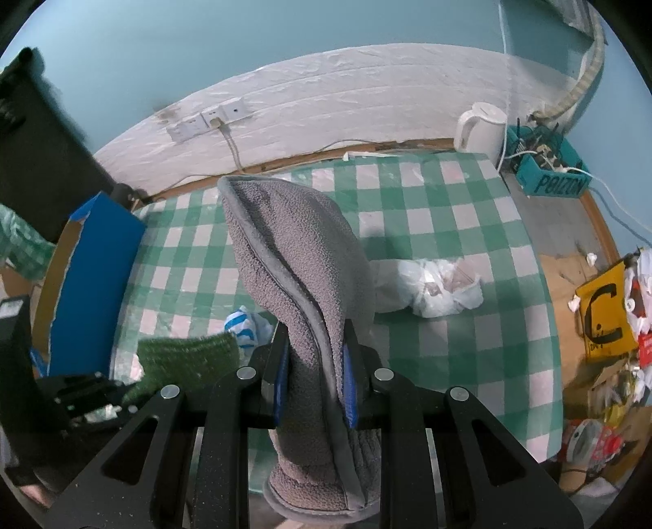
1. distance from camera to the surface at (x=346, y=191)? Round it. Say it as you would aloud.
Thirty-two centimetres.
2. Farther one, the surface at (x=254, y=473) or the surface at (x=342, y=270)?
The surface at (x=254, y=473).
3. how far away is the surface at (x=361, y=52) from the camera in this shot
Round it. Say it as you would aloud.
Fifty-two centimetres.
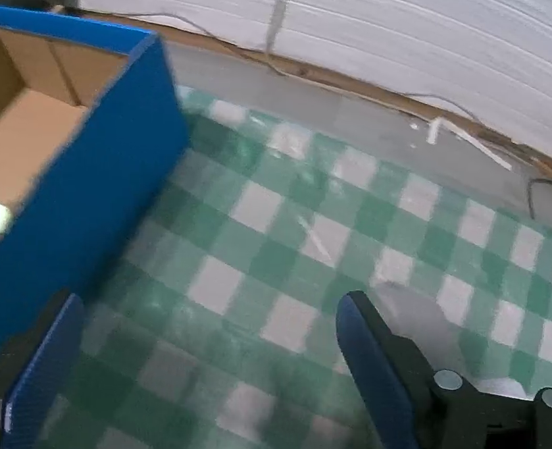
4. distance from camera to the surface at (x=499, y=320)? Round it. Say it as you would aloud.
Thirty centimetres.
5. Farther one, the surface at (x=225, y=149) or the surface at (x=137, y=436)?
The surface at (x=225, y=149).
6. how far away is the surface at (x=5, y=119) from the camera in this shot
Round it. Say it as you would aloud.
Thirty-three centimetres.
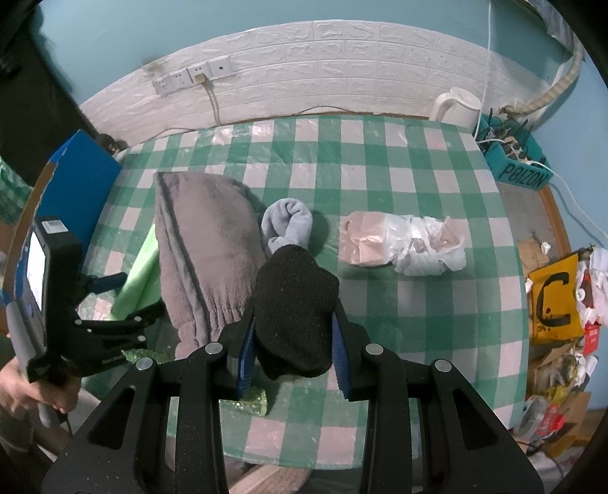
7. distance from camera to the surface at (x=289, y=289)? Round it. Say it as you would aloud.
Eleven centimetres.
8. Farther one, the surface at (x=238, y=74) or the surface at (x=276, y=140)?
The surface at (x=238, y=74).
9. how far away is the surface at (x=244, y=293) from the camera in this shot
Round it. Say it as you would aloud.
Sixteen centimetres.
